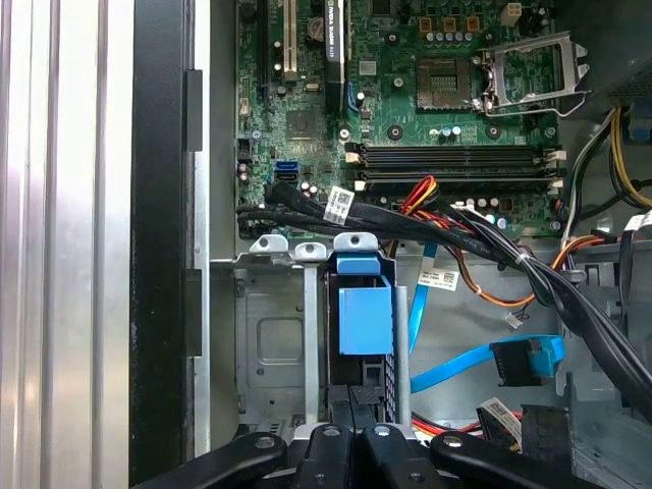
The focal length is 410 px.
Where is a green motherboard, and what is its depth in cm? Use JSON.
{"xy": [413, 76], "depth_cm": 30.9}
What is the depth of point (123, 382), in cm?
31.8
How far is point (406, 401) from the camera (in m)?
0.17
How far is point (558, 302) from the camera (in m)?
0.23
